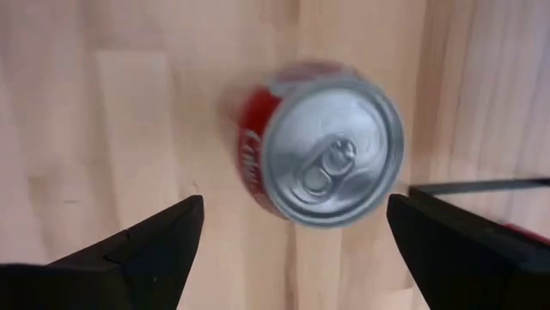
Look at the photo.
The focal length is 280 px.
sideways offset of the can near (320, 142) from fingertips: 0.005 m to the right
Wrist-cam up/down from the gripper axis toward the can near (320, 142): up
